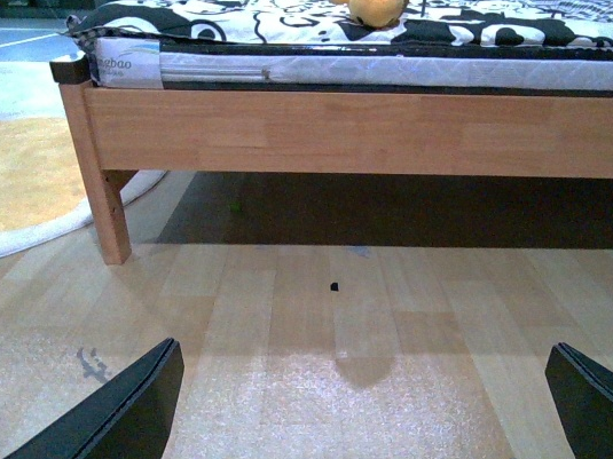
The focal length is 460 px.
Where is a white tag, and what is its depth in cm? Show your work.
Location: (130, 64)
Edge pixels: (97, 62), (159, 64)
Apparent size = √((159 − 97)² + (64 − 62)²) = 62 px
Real size ≈ 11.8 cm
Distance = focal length × real size ÷ apparent size = 460 × 11.8 ÷ 62 = 87.5 cm
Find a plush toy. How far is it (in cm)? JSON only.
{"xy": [376, 4], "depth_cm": 87.3}
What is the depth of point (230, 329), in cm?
90.7
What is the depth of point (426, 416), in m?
0.727
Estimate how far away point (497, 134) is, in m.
0.896
